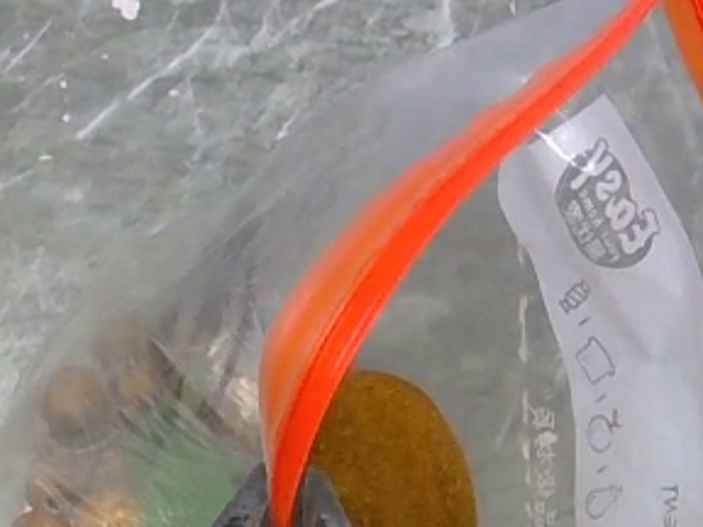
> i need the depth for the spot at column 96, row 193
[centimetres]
Its depth is about 39.0 cm.
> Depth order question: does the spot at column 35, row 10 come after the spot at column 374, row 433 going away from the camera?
yes
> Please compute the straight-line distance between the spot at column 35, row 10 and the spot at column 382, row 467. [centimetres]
They're about 27.5 cm apart.
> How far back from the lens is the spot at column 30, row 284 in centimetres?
Roughly 36.9 cm.
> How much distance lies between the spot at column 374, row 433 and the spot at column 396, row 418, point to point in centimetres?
Straight line: 0.8 cm.
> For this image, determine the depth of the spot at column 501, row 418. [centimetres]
That's 39.1 cm.
